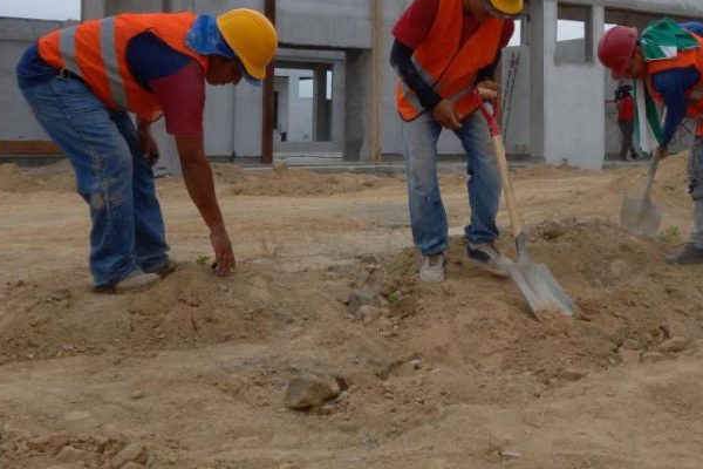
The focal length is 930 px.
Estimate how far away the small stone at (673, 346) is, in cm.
337.9
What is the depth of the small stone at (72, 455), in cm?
229.7
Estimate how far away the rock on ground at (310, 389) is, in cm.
275.4
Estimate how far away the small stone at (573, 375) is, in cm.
305.5
